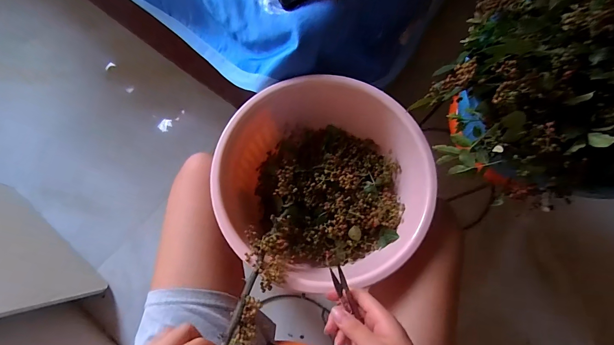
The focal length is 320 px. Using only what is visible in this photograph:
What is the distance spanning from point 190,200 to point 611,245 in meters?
1.343

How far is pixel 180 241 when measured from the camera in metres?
0.478

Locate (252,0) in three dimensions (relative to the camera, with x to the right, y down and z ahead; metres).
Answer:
(-0.090, -0.282, 0.525)

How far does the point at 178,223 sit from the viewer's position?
1.590ft

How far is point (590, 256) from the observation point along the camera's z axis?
1137 millimetres

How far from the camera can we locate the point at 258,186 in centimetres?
58.7

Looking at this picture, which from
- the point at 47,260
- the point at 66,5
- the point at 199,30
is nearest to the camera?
the point at 199,30

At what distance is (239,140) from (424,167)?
28.8cm

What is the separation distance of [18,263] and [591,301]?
179.7 centimetres

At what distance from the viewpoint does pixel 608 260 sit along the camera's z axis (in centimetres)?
109.7

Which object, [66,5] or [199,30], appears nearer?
[199,30]

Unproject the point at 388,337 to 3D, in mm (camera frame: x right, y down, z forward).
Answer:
(80, 162, 315)

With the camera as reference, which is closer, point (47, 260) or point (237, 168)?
point (237, 168)

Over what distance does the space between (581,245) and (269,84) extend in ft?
4.216

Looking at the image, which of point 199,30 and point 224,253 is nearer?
point 224,253

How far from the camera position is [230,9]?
552 millimetres

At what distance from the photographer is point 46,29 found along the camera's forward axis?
1205 mm

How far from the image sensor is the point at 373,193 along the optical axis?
531 millimetres

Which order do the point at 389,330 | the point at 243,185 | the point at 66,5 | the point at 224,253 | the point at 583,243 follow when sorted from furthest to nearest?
the point at 66,5, the point at 583,243, the point at 243,185, the point at 224,253, the point at 389,330

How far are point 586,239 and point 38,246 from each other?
1.655 meters

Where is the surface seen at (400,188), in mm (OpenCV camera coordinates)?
(162, 28, 554)

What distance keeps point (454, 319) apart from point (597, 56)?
39.2 cm

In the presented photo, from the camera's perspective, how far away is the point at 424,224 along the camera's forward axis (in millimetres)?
454
